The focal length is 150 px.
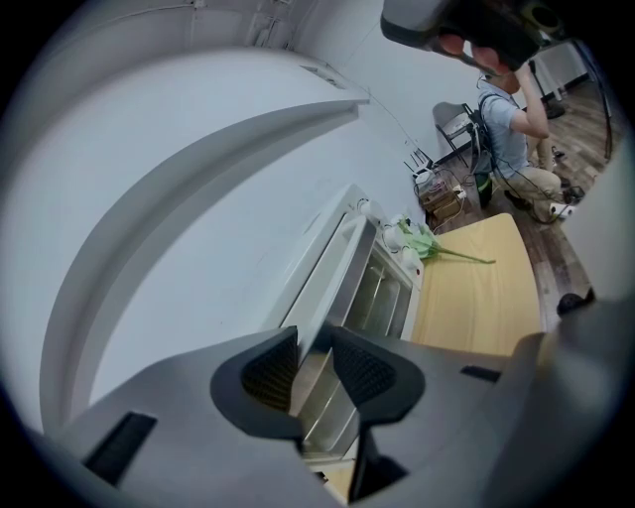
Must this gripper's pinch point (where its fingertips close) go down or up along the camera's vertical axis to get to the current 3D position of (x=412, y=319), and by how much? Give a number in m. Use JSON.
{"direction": "down", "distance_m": 0.074}

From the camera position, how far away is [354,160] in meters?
1.010

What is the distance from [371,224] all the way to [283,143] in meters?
0.867

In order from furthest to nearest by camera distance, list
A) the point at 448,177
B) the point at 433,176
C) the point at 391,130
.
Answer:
the point at 391,130 > the point at 448,177 > the point at 433,176

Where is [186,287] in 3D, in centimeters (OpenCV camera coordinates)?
(-42.2, 10.8, 38.2)

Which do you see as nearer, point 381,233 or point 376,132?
point 381,233

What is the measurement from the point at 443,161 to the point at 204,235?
303.0cm

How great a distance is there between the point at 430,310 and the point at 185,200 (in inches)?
31.87

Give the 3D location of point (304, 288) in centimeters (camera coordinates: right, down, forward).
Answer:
(-1.5, 3.6, 15.2)

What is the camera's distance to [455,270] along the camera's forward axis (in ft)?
0.824

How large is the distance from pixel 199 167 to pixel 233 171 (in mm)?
144

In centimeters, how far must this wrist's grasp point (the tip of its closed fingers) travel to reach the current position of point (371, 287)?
12.9

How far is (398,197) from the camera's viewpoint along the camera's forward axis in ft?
3.885

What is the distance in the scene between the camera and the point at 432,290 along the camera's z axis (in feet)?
0.900

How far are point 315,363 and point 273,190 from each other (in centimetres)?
67.0

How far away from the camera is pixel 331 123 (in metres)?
1.044

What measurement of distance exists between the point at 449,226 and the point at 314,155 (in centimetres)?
135.3

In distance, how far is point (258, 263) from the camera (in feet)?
1.700

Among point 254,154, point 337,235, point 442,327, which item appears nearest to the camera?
point 337,235

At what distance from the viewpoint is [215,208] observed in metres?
0.488

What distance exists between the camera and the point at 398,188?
4.078 ft

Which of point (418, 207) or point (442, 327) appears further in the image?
point (418, 207)

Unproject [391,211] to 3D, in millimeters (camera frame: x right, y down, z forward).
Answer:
(559, -319, 1056)

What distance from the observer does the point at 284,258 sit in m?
0.570

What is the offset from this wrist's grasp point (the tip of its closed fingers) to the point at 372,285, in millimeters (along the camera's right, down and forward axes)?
(75, -5, 109)

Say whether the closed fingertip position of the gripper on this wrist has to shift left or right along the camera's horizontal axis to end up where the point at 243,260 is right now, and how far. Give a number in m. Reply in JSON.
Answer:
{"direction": "left", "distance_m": 0.271}

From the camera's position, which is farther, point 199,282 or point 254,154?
point 254,154
